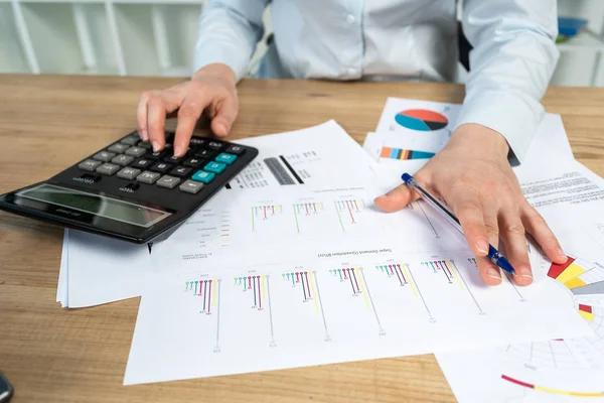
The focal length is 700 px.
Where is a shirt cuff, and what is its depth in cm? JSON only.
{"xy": [504, 117], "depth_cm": 65.2}
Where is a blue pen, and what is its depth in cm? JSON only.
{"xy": [454, 221], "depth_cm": 53.9}
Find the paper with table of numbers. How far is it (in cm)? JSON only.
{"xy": [326, 290], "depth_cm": 48.4}
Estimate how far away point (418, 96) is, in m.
0.79
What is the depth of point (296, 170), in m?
0.64
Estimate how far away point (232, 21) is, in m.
0.92
